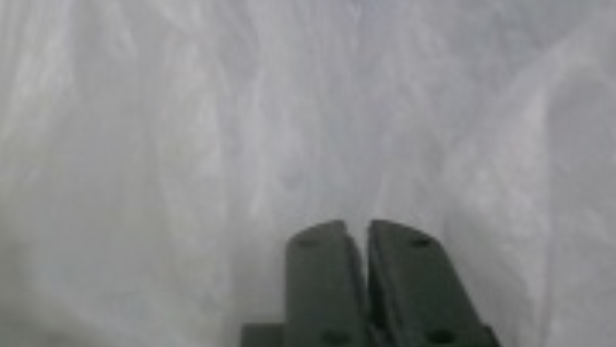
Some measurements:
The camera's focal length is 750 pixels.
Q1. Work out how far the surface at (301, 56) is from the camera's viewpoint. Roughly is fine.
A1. approximately 138 mm

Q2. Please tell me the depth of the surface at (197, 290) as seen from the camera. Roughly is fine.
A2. approximately 133 mm

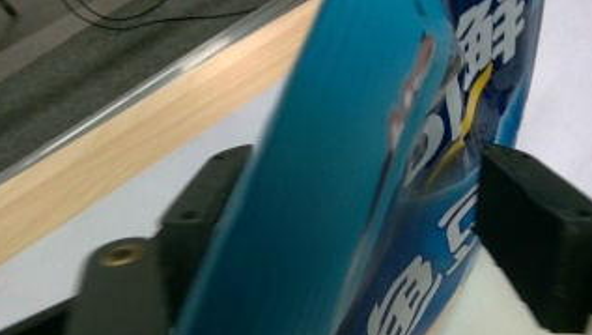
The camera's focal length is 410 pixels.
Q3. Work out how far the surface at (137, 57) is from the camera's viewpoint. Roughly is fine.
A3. approximately 1225 mm

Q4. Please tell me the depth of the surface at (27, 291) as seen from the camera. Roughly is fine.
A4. approximately 290 mm

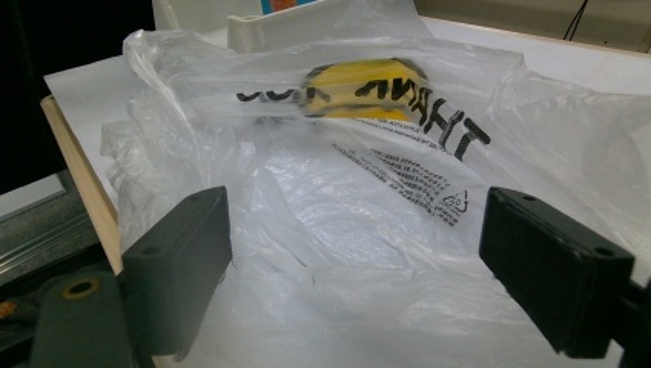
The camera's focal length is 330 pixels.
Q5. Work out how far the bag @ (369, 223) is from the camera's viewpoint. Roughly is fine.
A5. approximately 202 mm

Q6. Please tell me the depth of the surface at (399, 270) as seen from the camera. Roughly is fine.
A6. approximately 180 mm

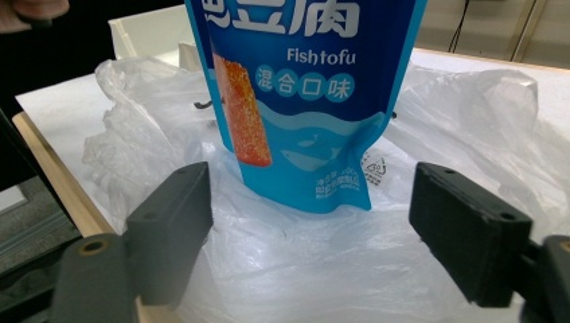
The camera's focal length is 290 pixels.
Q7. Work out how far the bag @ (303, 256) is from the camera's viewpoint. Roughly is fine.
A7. approximately 192 mm

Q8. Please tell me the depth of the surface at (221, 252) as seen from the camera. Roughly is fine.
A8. approximately 198 mm

